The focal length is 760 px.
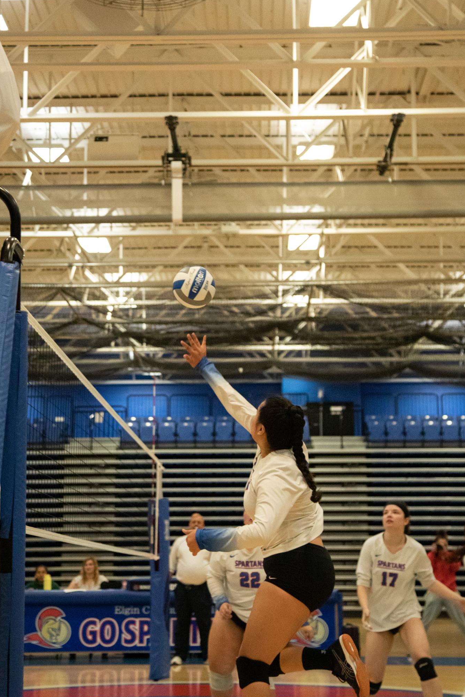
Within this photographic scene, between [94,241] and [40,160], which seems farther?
[94,241]

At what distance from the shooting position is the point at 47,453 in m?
7.49

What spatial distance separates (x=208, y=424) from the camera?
19.0 meters

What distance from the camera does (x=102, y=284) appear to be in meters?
13.4

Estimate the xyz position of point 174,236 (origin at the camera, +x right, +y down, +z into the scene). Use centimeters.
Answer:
(-116, -222, 1519)

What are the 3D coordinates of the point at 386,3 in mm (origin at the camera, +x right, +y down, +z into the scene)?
(1986, -4442, 9839)

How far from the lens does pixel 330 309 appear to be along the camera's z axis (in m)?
13.4

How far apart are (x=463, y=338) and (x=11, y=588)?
9763mm

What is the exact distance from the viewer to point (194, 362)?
409 centimetres

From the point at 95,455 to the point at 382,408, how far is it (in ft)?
43.6

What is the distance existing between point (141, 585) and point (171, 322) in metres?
4.00

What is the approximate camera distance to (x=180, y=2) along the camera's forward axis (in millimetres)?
6912

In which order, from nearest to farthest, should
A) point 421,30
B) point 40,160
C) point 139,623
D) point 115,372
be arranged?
1. point 421,30
2. point 139,623
3. point 40,160
4. point 115,372

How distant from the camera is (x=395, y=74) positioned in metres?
11.2

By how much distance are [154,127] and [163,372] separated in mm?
4067

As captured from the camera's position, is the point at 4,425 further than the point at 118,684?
No

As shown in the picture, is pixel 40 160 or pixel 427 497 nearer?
pixel 40 160

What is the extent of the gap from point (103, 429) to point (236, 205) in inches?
396

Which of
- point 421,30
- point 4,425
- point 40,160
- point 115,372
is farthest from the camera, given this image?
point 115,372

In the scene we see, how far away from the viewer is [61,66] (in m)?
8.31

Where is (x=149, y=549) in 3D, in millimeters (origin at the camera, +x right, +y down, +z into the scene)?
(-885, 2142, 8139)

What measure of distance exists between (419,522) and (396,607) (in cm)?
1306

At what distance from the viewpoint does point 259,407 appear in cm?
339
